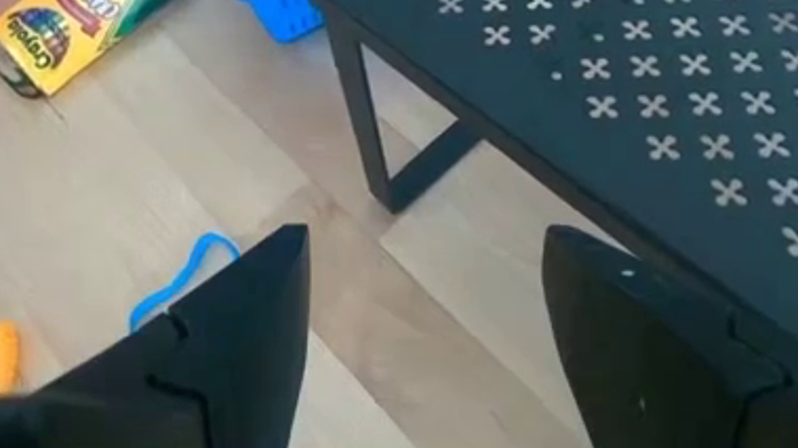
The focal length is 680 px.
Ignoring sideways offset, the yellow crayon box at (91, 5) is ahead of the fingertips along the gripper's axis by thirty-one centimetres.
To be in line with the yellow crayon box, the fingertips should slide eighteen centimetres left.
